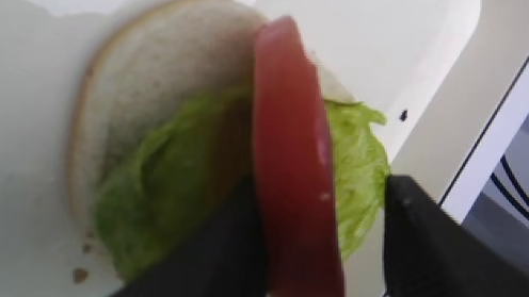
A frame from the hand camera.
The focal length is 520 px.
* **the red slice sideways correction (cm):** left 0.7
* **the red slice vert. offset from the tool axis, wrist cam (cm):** up 2.7
